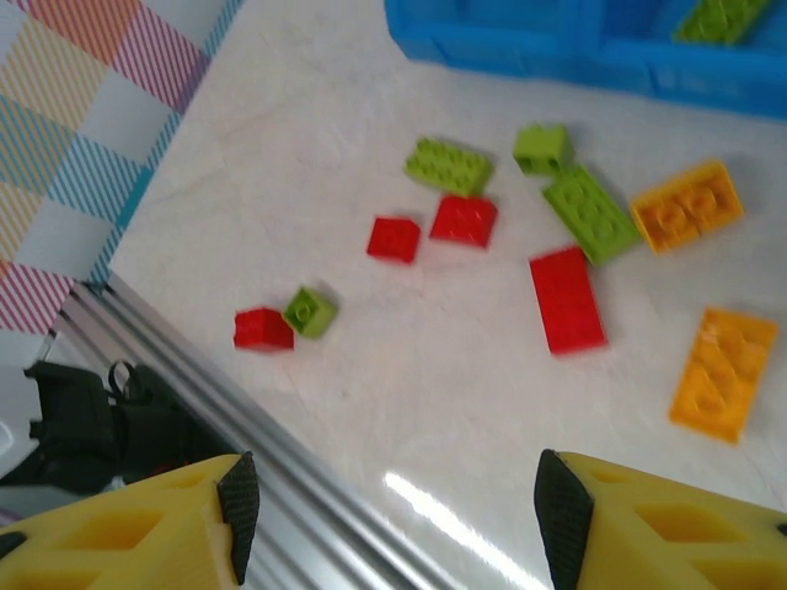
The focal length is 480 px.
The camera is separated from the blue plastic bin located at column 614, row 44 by 27.3 cm.
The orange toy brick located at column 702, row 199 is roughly 3.5 cm across.
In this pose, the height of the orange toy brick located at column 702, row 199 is 3.4 cm.
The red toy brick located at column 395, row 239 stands 2.3 cm high.
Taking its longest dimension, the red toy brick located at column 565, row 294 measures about 6.1 cm.
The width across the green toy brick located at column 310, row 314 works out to 3.6 cm.
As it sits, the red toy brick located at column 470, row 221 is 1.7 cm tall.
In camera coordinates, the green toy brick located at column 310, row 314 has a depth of 38.8 cm.
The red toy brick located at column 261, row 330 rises 4.0 cm from the tabletop.
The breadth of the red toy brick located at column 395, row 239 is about 3.6 cm.
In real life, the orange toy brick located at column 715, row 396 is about 6.2 cm long.
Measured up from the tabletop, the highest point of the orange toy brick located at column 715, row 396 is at 2.1 cm.
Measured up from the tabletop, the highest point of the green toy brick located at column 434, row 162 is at 2.2 cm.
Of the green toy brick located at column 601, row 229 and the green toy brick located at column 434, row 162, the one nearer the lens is the green toy brick located at column 601, row 229.
